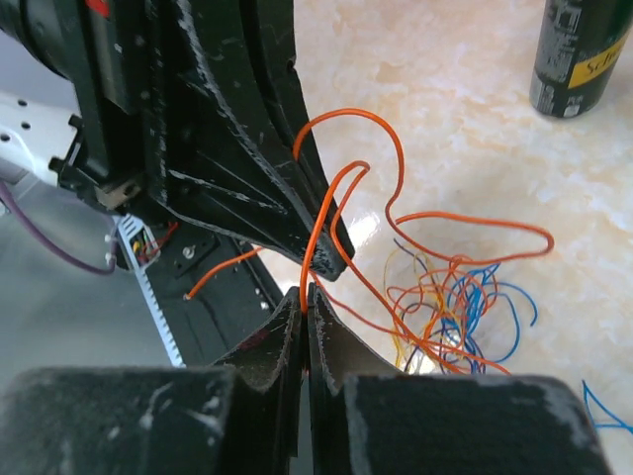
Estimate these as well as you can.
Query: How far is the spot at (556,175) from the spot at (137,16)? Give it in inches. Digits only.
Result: 14
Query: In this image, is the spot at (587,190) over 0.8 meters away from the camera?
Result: No.
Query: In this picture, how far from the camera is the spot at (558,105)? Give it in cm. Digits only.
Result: 33
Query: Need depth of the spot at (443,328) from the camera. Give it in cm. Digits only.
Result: 33
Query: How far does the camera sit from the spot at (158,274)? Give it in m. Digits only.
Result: 0.47
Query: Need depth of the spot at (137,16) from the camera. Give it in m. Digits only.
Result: 0.10
